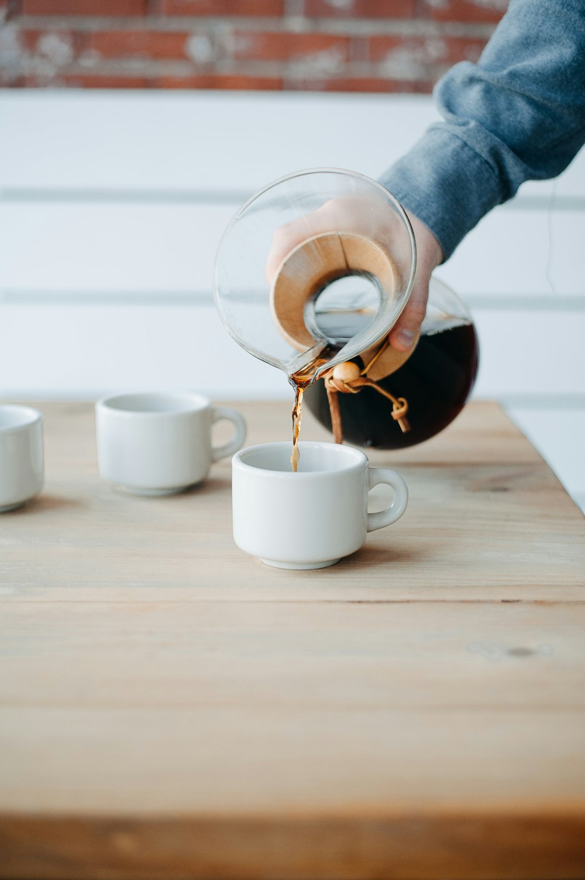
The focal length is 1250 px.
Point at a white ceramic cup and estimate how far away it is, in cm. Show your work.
Position in the image: (307, 503)
Edge pixels: (233, 507), (407, 498)
Size in the image = √((407 − 233)² + (507 − 498)²) = 174 px
Physical size ≈ 10.2 cm
Distance from the camera = focal length × physical size ÷ size in the image = 1250 × 10.2 ÷ 174 = 73.3 cm
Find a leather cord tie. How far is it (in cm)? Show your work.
Position in the image: (354, 384)
Edge pixels: (323, 377), (406, 412)
Size in the image = √((406 − 323)² + (412 − 377)²) = 90 px
Physical size ≈ 6.0 cm
Distance from the camera = focal length × physical size ÷ size in the image = 1250 × 6.0 ÷ 90 = 83.3 cm
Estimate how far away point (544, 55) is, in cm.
95.1
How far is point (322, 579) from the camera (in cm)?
73.6
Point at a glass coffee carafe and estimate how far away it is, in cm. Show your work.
Position in the image: (343, 309)
Edge pixels: (258, 192), (438, 430)
Size in the image = √((438 − 258)² + (430 − 192)²) = 298 px
Physical size ≈ 19.4 cm
Distance from the camera = focal length × physical size ÷ size in the image = 1250 × 19.4 ÷ 298 = 81.4 cm
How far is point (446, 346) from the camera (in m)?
0.868
